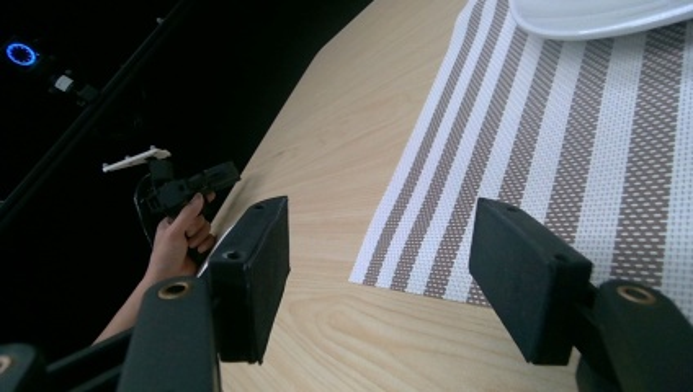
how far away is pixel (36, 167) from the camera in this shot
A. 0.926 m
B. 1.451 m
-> A. 0.926 m
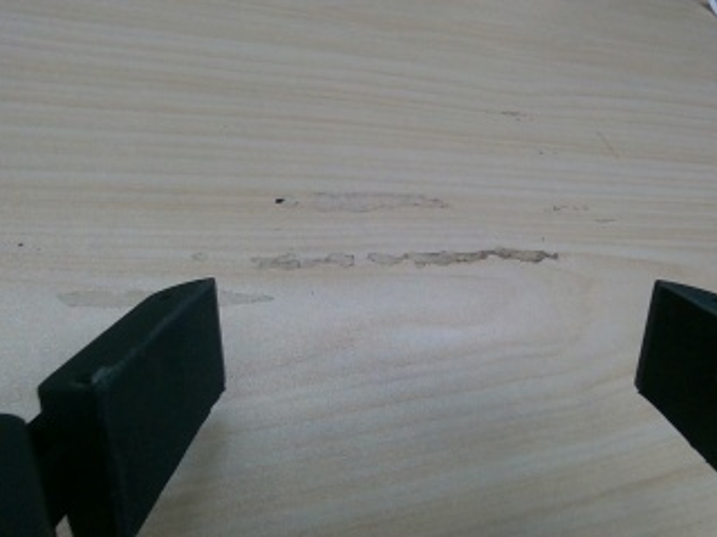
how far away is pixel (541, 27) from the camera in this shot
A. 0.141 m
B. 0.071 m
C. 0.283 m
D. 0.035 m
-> C. 0.283 m
